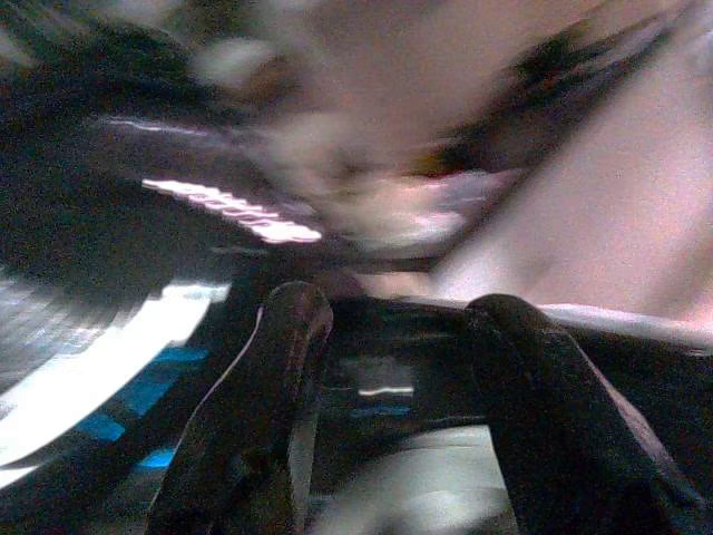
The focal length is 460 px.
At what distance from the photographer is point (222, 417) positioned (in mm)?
63

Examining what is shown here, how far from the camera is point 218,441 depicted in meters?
0.061

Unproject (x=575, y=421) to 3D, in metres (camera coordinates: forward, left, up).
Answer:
(0.062, -0.029, -0.021)

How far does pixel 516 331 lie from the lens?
0.081 metres

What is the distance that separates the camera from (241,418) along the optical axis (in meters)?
0.063

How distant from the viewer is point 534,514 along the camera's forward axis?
0.073 m

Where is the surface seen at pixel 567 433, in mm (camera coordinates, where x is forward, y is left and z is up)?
(62, -28, -23)

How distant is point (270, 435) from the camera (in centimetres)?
6.1

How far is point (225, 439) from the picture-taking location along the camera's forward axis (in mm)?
61

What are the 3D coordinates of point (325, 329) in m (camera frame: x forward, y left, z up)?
(0.088, 0.007, -0.012)

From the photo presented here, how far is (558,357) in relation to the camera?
7.3 centimetres

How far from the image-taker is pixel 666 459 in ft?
0.194
